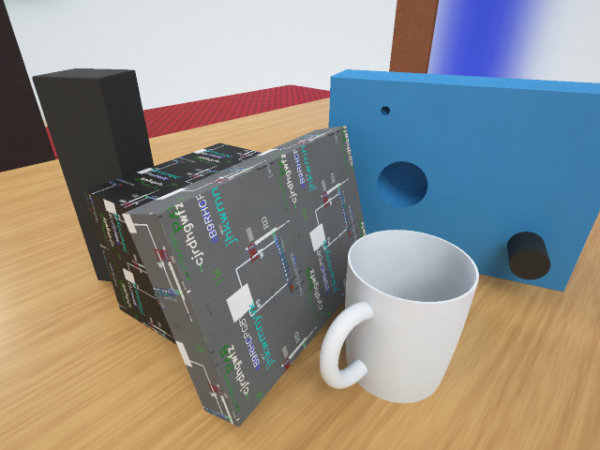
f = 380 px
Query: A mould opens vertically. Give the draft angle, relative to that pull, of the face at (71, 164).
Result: 0°
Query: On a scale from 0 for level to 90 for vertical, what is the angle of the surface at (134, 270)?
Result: 90°
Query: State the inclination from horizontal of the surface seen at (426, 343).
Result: 88°
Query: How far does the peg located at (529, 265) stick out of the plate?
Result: 0.029 m
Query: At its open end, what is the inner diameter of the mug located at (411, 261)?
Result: 0.069 m
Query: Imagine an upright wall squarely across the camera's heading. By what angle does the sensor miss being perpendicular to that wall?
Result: 61°
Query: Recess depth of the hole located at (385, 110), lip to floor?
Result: 0.012 m
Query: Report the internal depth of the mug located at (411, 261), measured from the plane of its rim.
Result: 0.079 m
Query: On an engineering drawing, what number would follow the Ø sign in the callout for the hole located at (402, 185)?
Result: 0.043 m
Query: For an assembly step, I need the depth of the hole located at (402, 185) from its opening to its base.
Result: 0.037 m
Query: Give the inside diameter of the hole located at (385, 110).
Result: 0.007 m
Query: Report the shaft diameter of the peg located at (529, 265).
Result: 0.027 m
